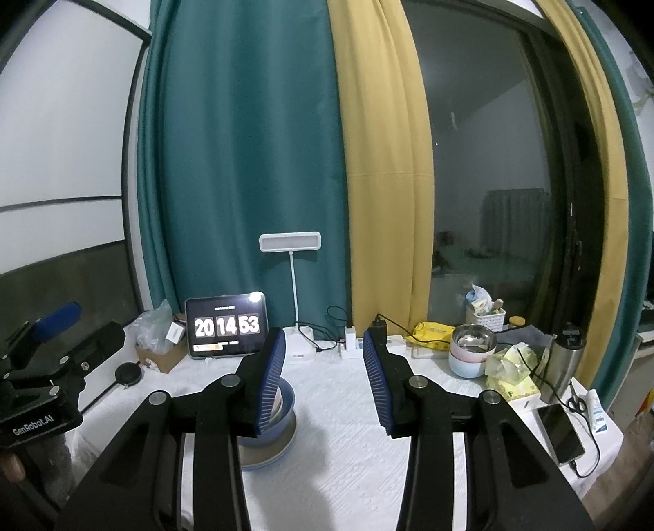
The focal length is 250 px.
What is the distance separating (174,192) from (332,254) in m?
0.512

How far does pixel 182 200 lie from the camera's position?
0.649 metres

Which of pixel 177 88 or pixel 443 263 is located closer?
pixel 177 88

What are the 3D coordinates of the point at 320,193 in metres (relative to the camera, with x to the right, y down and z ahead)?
(-0.010, -0.199, 0.669)

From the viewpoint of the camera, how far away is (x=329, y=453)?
35.1 centimetres

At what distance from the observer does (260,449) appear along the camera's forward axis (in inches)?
12.88

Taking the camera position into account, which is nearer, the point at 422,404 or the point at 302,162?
the point at 422,404

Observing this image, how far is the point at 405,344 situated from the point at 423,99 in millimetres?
665

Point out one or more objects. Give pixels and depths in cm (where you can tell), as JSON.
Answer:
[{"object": "tablet clock", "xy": [227, 327], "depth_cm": 67.1}, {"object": "phone", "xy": [560, 433]}, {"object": "blue bowl", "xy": [288, 404], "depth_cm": 35.3}, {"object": "white desk lamp", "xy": [291, 245], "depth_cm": 62.0}, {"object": "steel flask", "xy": [564, 360]}, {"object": "power strip", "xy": [352, 347], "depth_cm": 65.4}]

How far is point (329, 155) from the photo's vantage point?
2.086ft

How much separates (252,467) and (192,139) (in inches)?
31.64

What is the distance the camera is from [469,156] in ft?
2.614

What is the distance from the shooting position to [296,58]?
53.8cm

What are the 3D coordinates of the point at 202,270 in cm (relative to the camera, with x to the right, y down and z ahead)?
(-38.1, 1.1, 72.4)

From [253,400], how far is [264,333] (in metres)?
0.655

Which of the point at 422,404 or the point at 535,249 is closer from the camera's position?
the point at 422,404

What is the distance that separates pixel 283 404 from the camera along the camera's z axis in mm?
353

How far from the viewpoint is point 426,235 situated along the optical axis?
610 mm
